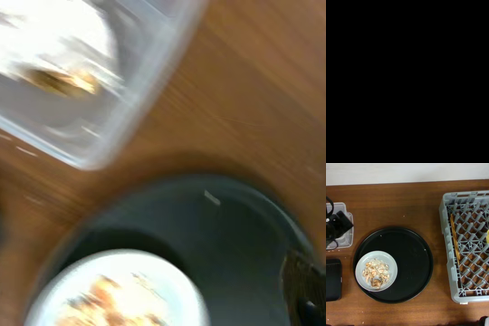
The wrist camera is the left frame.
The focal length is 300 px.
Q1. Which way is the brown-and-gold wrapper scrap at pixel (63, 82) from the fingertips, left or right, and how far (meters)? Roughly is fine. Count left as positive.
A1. +0.07

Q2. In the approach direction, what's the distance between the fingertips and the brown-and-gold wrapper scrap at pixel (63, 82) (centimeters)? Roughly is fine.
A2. 21

